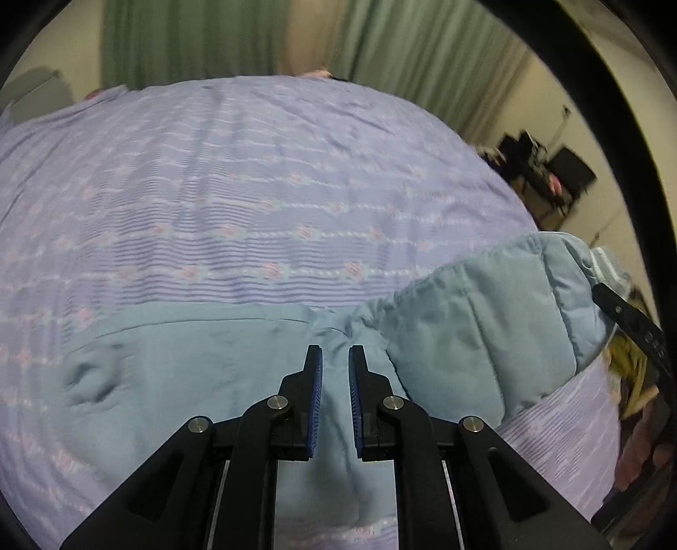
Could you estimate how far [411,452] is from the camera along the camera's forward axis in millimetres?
55

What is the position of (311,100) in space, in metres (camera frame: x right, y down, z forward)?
(-0.065, -0.535, 0.603)

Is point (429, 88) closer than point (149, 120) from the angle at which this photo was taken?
No

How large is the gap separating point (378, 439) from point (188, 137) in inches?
20.33

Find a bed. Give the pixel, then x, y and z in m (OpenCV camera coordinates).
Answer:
[254, 178], at (-0.111, -0.152, 0.328)

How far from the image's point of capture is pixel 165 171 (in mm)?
301

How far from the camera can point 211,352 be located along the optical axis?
0.139 m

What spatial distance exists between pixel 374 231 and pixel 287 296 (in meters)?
0.148

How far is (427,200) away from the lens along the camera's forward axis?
1.332 ft

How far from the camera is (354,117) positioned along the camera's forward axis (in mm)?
584

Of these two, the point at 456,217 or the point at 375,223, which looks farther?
the point at 456,217

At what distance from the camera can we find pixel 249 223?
0.284m

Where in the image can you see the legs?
(487, 317)

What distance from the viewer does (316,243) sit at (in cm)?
29.1

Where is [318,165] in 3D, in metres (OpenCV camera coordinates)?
(-0.025, -0.195, 0.382)

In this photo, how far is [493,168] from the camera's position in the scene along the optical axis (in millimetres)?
1679

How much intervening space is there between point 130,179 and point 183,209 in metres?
0.141

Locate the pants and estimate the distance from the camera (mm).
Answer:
(177, 381), 122 mm

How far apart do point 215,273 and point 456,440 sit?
24.5cm

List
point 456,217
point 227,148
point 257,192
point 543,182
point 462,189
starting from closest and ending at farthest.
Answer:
1. point 257,192
2. point 227,148
3. point 456,217
4. point 462,189
5. point 543,182
